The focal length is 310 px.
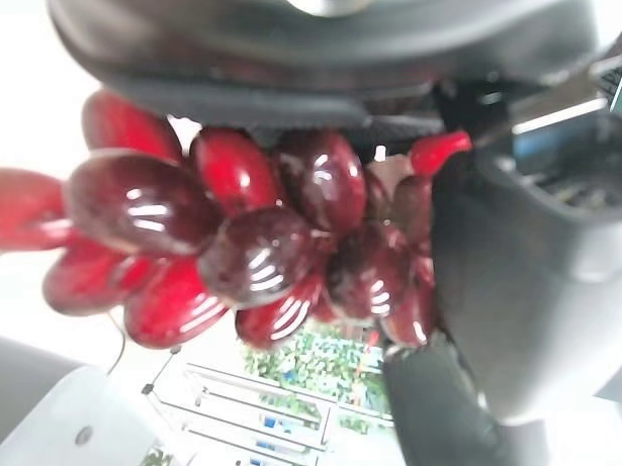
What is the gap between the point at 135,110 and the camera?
0.083m

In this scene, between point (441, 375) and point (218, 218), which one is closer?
point (218, 218)

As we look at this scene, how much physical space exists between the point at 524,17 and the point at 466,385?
9.1 centimetres

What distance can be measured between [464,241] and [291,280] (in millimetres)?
42

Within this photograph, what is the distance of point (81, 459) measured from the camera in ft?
1.416

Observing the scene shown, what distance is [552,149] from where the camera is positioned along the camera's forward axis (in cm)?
5.3

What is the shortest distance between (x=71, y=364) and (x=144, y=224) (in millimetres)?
490

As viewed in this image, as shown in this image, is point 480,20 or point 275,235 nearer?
point 480,20

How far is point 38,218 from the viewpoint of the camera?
0.294 ft

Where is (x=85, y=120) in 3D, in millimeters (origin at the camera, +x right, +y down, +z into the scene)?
(-61, -30, 89)

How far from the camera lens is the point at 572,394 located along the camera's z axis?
68 mm

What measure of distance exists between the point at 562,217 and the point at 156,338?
96 mm

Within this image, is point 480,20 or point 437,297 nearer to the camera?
point 480,20

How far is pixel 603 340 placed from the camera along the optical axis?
0.057 meters

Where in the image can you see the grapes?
(245,243)

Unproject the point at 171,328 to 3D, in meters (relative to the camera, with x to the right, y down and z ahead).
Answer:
(-0.037, 0.026, 0.085)

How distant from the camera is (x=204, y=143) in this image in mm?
79

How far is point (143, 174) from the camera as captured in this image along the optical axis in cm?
7.3
